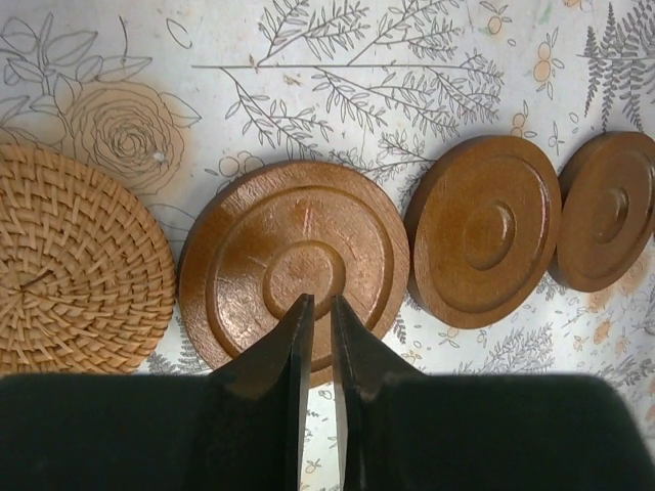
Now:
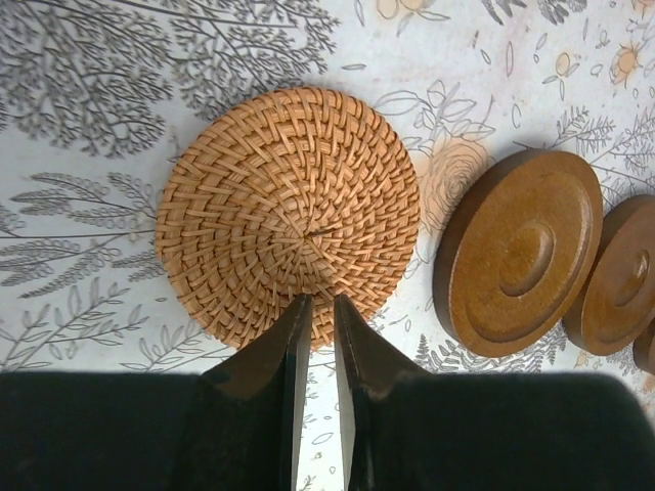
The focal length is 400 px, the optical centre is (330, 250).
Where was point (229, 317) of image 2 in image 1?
out of view
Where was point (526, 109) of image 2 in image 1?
[193, 21]
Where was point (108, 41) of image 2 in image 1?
out of view
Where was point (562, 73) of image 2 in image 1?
out of view
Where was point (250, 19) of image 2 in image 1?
out of view
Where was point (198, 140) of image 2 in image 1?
out of view
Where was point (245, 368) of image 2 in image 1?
on the gripper
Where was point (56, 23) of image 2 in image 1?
out of view
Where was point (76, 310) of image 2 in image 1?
out of view
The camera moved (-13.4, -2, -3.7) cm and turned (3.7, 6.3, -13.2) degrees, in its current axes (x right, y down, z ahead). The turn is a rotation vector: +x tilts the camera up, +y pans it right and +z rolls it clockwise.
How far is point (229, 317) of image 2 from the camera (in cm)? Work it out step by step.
In image 1: out of view, so can't triangulate
Depth by eye ≈ 13.4 cm
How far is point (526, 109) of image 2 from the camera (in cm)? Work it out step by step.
In image 1: (193, 21)
Lens distortion: small
Without the rotation = (193, 21) rotated by (-3.7, -6.3, 13.2) degrees = (202, 17)
Disparity in x = 202 - 526 = -324 px
Pixels from centre = 202 - 330 = -128 px
Depth = (focal length · move right - pixels from centre · move ahead) / disparity = (400 · (-13.4) - (-128) · (-3.7)) / (-324) = (-5360 - 473.6) / (-324) = -5833.6 / (-324) = 18.0 cm
